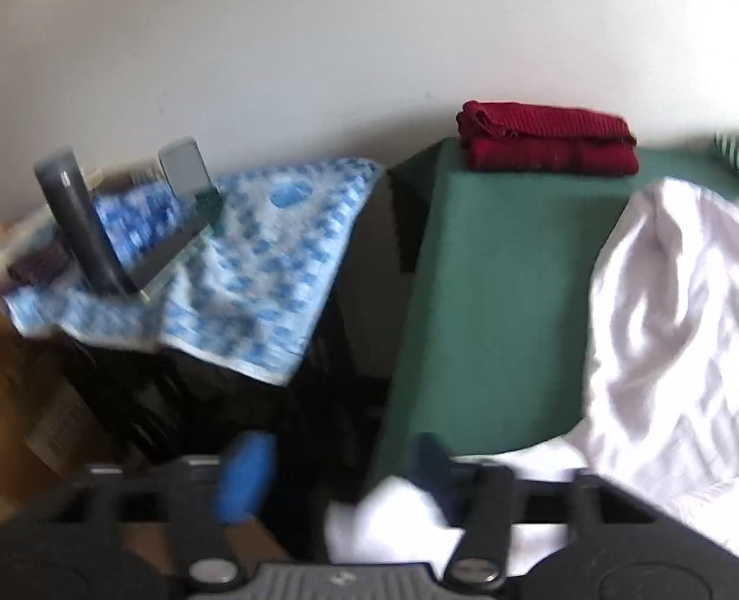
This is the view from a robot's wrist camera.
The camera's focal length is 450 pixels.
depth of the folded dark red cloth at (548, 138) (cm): 57.4
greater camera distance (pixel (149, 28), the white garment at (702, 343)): pixel (149, 28)
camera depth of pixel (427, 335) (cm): 38.5
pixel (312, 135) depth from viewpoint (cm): 79.1
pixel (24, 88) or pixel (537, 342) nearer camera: pixel (537, 342)
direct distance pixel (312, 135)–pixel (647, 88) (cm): 62.7
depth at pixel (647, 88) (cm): 60.2
